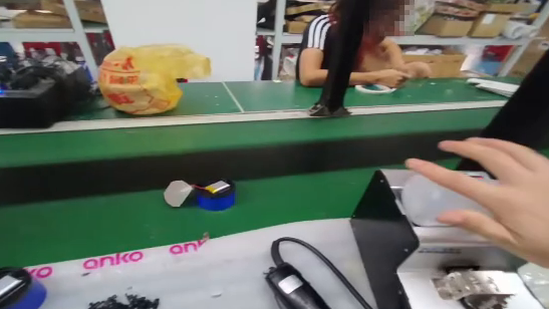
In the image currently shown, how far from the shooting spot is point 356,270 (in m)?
0.373

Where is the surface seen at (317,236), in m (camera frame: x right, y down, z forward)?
(0.058, 0.147, 0.418)

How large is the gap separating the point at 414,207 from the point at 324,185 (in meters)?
0.259

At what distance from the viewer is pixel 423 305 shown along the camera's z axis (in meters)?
0.273

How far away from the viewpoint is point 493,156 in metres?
0.260

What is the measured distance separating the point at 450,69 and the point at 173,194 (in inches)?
91.47

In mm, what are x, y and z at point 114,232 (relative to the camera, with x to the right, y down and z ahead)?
(-215, 139, 413)

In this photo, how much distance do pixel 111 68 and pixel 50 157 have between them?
283mm

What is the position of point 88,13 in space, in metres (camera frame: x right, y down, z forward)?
(-1.084, -1.093, 1.870)

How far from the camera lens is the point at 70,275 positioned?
343mm

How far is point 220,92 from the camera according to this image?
0.914 m

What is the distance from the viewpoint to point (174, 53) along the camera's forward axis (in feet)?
2.319

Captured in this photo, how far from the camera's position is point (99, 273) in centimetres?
34.8

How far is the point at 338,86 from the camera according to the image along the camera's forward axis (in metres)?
0.732

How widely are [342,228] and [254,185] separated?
0.585ft

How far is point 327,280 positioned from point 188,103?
64.4 centimetres

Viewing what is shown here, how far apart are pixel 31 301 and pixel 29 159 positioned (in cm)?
47.0

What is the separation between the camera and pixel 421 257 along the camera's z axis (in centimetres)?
31.3
